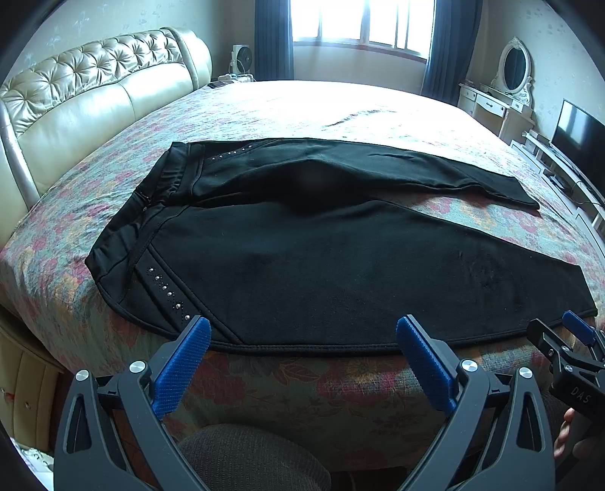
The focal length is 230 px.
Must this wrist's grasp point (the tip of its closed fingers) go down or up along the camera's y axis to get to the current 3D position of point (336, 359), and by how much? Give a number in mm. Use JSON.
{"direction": "down", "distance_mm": 53}

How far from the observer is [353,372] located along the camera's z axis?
169 mm

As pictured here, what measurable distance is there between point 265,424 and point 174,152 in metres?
0.438

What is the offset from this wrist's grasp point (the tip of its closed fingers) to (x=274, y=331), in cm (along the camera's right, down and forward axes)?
(-2.4, 3.0, 5.5)

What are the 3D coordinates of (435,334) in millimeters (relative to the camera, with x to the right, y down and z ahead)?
(124, 76, 183)

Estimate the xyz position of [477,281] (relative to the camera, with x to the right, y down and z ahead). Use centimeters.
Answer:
(20.9, 3.4, 22.2)

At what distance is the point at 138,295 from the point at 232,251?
0.375 feet

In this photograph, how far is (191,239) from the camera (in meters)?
0.244

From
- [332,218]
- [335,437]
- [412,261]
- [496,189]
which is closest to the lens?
[335,437]

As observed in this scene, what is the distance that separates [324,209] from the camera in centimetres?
29.2

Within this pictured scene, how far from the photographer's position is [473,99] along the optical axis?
1.638 metres

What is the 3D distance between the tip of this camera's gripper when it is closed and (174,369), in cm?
7.8

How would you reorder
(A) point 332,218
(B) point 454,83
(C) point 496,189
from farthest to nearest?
(B) point 454,83
(C) point 496,189
(A) point 332,218

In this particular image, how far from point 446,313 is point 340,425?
5.81 inches

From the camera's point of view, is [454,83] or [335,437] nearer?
[335,437]

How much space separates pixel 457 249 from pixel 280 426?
28.4 cm

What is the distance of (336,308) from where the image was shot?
0.203 metres

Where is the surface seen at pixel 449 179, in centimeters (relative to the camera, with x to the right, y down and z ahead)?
(27.7, -14.2, 36.4)

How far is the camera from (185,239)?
243mm

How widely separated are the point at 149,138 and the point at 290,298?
2.385ft

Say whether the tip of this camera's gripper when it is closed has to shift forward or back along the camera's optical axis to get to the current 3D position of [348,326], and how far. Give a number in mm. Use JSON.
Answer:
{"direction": "forward", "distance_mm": 61}

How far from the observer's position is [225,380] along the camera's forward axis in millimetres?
166

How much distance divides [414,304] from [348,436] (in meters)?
0.138

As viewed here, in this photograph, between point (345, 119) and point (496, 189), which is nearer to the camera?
point (496, 189)

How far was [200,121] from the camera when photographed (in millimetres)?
618

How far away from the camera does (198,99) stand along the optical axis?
895 mm
